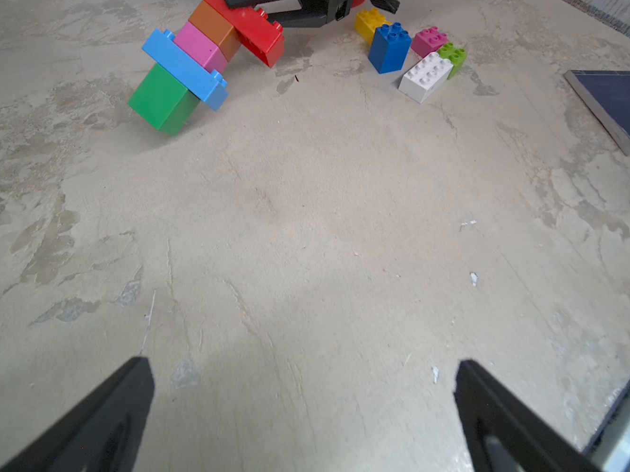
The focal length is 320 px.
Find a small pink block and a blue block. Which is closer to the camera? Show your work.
Small pink block: pixel (194, 43), depth ≈ 24.8 cm
Blue block: pixel (392, 39), depth ≈ 35.4 cm
Depths: 24.8 < 35.4
Closer: small pink block
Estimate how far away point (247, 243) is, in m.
0.252
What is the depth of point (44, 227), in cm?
24.6
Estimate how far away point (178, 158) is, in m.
0.290
